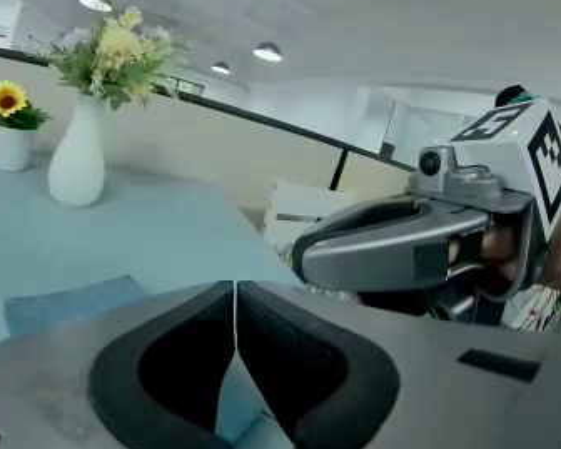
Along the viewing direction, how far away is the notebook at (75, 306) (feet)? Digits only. 0.7
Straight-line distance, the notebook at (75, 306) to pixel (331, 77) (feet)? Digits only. 15.9
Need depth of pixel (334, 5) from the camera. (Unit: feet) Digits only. 11.0
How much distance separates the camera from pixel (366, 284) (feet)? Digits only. 0.4
